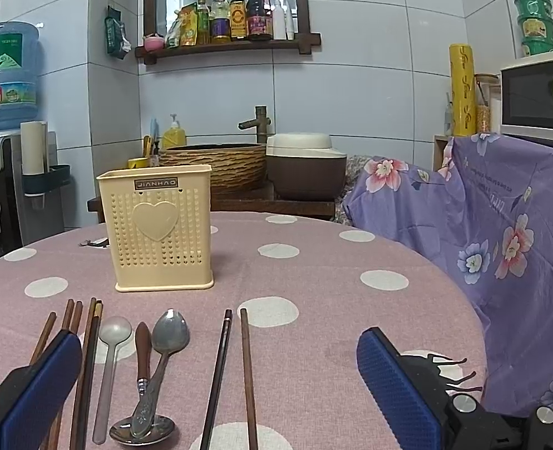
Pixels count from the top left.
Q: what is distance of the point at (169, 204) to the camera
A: approx. 40.1cm
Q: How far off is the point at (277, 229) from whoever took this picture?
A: approx. 71.3cm
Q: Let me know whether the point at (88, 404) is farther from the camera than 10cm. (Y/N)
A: Y
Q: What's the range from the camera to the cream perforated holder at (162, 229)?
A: approx. 40.9cm
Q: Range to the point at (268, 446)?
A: approx. 20.5cm
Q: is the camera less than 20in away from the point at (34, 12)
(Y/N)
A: N
